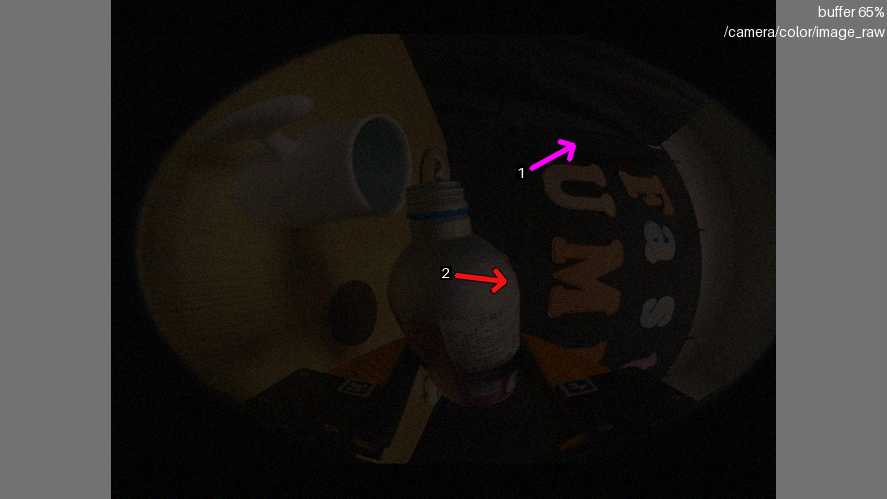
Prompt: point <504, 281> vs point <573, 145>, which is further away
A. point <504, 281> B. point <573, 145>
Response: B.

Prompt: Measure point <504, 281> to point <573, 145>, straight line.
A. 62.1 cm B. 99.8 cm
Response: B.

